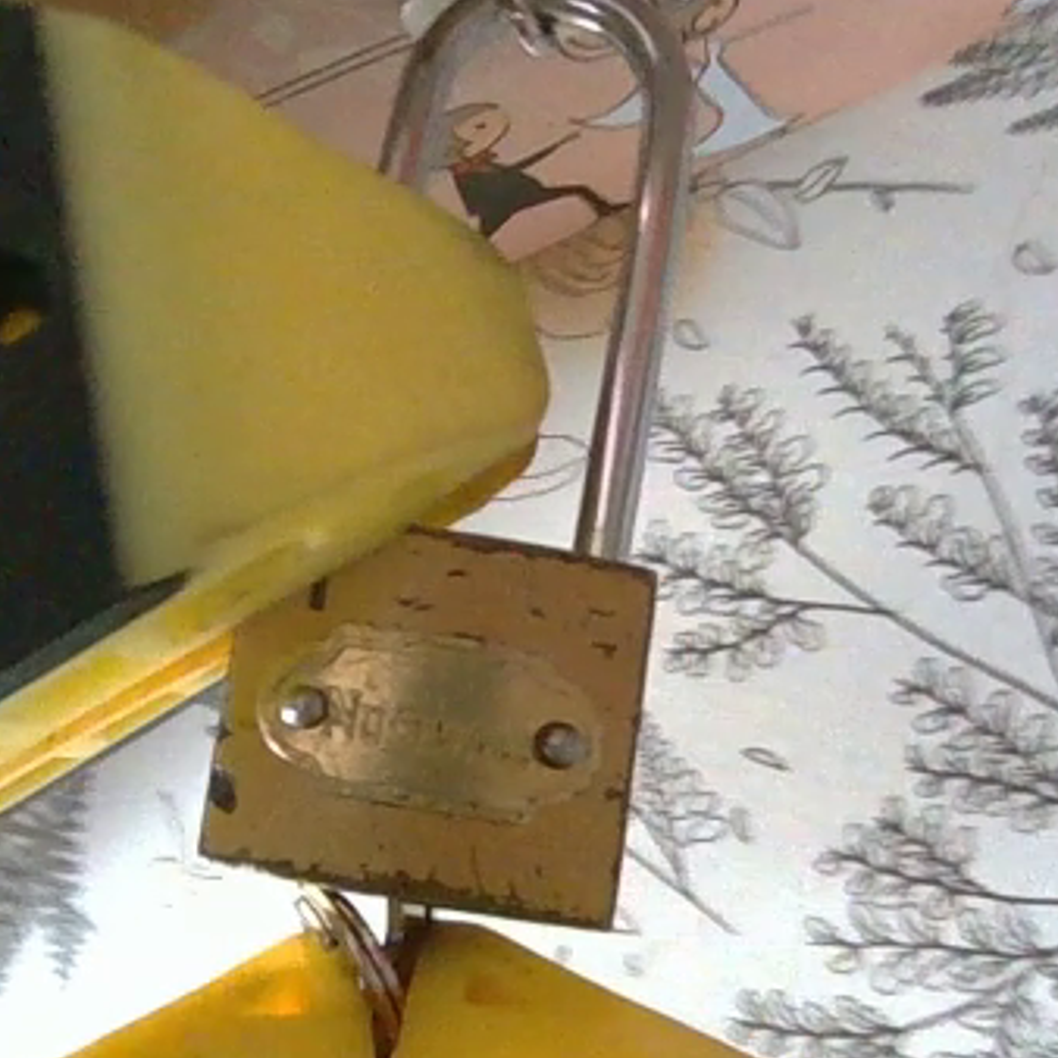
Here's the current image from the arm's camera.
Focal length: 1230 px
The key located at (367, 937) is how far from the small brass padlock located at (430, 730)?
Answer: They're about 1.7 cm apart.
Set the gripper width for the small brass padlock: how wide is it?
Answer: Approximately 2.8 cm.
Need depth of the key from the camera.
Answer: Roughly 8.7 cm.
